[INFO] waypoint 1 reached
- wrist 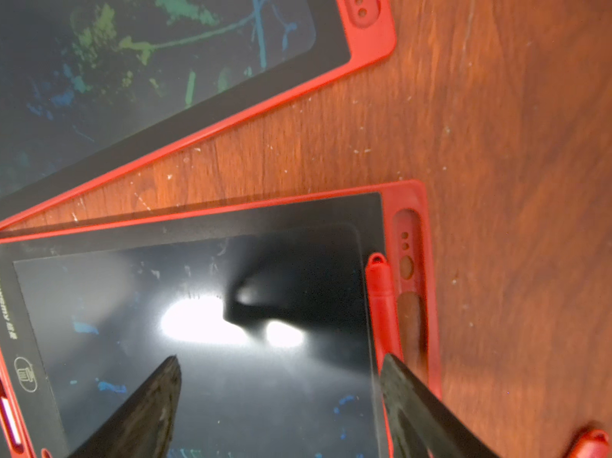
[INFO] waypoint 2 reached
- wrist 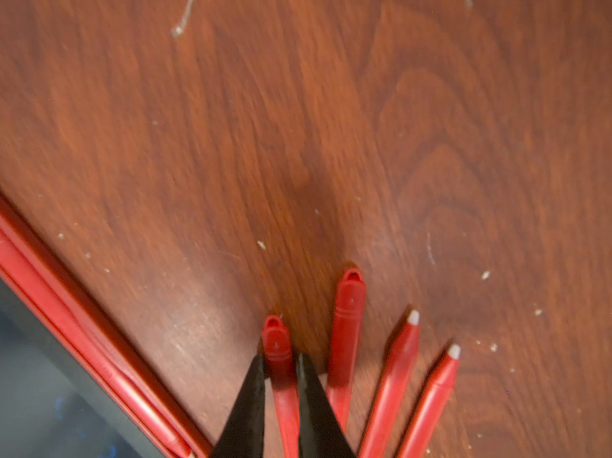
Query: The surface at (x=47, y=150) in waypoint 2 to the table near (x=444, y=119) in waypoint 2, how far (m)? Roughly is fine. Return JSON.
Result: {"estimate_m": 0.11}
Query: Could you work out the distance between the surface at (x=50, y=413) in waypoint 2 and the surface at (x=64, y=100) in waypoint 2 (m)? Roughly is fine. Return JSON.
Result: {"estimate_m": 0.11}
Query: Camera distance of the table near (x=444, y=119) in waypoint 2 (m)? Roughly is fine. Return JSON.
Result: {"estimate_m": 0.07}
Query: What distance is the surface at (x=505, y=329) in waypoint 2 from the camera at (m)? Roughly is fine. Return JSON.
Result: {"estimate_m": 0.10}
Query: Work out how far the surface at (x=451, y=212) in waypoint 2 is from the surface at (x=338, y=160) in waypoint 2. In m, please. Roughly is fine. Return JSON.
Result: {"estimate_m": 0.04}
